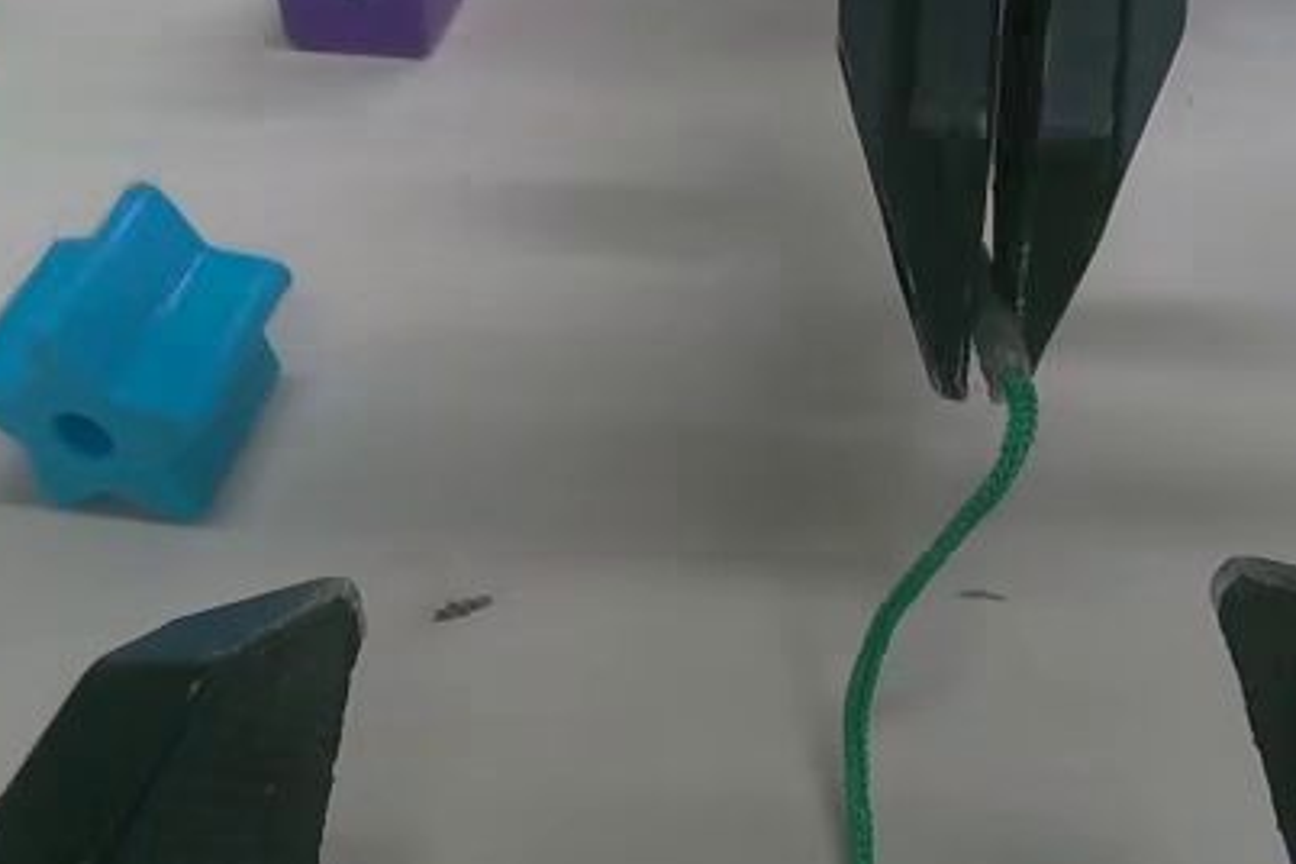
What's the grasp width for the blue block, in inches? Roughly is fine.
approx. 1 inch
